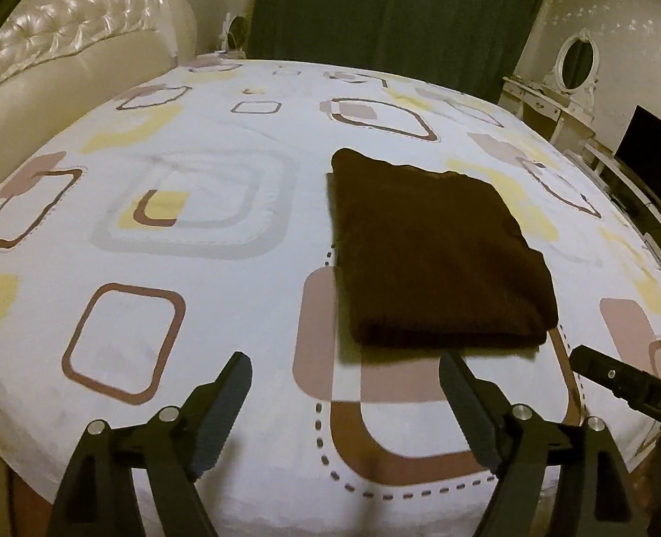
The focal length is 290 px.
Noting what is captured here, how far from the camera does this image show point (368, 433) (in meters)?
0.16

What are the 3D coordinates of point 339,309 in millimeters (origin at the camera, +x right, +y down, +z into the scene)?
(7, 33, 229)

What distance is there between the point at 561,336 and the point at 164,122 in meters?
0.77

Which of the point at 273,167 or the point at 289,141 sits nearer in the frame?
the point at 273,167

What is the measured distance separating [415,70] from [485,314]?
9.415 ft

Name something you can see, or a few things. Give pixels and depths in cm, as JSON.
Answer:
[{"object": "dark brown garment", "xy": [441, 256], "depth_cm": 23.3}, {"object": "patterned bedsheet", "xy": [192, 294], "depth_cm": 22.0}]

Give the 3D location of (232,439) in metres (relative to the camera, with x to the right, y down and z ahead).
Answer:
(-0.064, 0.108, 0.151)

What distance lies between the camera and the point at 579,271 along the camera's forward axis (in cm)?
31.5

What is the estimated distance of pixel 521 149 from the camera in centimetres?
67.6

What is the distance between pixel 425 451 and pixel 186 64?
1.72 metres

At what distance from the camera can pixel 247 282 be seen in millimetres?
235

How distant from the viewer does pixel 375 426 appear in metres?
0.17

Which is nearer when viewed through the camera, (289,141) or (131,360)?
(131,360)

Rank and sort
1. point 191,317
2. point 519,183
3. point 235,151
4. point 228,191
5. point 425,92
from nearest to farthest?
point 191,317 < point 228,191 < point 235,151 < point 519,183 < point 425,92

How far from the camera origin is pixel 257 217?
0.961 feet

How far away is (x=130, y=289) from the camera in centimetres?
21.2

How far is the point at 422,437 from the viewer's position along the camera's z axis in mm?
163

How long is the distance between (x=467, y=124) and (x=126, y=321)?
3.017 ft
